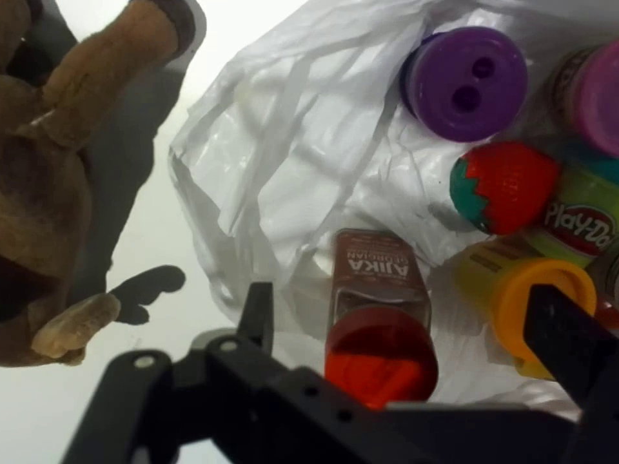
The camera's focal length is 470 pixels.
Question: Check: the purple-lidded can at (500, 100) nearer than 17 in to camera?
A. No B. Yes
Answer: B

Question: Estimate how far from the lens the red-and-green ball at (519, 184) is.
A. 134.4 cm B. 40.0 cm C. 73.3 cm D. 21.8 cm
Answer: D

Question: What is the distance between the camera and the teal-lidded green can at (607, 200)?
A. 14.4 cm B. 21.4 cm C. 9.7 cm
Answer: B

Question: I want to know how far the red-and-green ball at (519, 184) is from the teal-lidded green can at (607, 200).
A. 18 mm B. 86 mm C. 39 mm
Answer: C

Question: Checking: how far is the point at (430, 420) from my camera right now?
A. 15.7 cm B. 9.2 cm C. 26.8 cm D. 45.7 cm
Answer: B

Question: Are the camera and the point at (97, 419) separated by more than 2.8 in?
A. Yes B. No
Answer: A

